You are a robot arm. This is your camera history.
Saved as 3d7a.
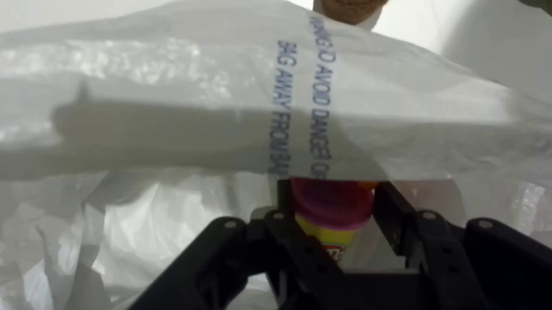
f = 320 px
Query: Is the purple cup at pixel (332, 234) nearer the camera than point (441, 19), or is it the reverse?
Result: purple cup at pixel (332, 234)
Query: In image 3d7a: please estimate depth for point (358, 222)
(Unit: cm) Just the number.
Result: 14.7
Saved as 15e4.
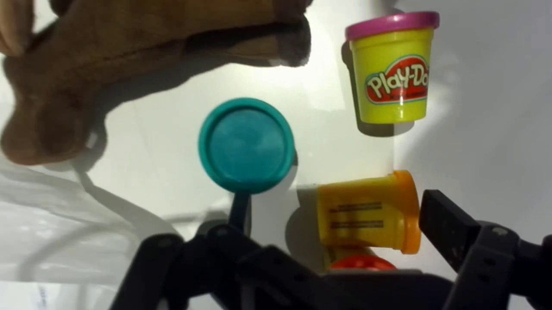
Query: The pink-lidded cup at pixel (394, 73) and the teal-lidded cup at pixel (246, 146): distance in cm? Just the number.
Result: 8.8
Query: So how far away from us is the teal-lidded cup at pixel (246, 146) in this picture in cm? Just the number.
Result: 17.3
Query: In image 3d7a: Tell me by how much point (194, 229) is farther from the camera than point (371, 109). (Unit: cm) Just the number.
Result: 10.5
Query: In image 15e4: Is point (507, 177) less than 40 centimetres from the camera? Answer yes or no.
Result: Yes
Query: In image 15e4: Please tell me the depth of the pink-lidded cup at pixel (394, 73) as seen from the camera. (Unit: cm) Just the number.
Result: 16.9
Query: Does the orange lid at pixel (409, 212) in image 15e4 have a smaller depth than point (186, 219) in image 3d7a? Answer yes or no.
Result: Yes
